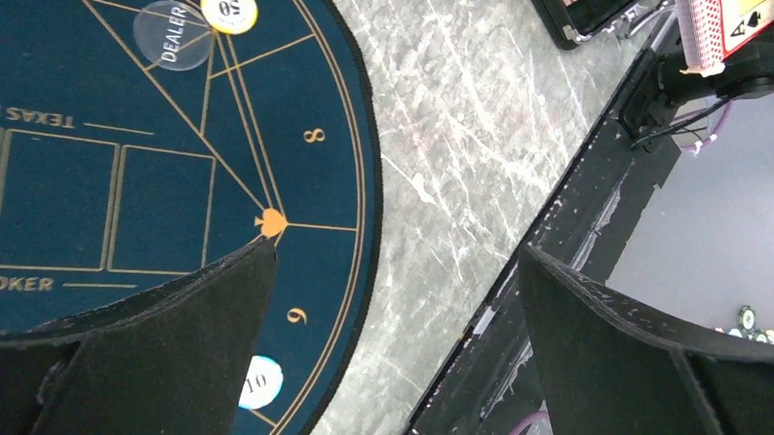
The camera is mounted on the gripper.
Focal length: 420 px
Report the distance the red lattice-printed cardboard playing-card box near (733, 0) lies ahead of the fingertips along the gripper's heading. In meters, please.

Around 0.155 m.

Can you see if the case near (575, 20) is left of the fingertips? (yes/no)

No.

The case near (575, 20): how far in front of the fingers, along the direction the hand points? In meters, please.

Around 0.353 m.

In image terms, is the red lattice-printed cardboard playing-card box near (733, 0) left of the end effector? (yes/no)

No.

